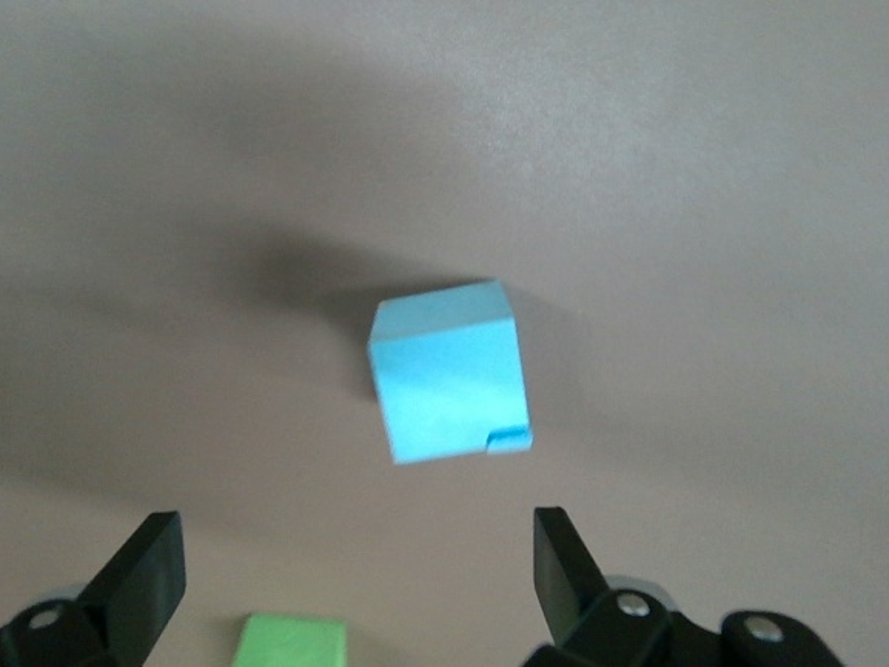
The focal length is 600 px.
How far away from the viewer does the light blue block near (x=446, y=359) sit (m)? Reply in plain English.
The estimated depth of the light blue block near (x=446, y=359) from the camera is 0.254 m.
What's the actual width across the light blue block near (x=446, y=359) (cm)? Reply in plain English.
The light blue block near (x=446, y=359) measures 6.3 cm across.
